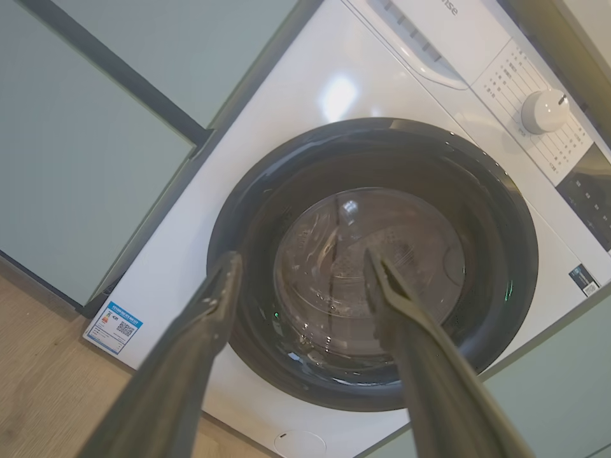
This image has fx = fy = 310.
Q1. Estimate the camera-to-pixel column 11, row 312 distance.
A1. 22.0 inches, roughly.

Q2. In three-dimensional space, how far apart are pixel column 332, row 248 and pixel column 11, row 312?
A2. The distance is about 23.3 inches.

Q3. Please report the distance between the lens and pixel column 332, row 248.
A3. Maybe 19.7 inches.

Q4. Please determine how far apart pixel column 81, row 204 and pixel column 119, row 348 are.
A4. roughly 11.2 inches

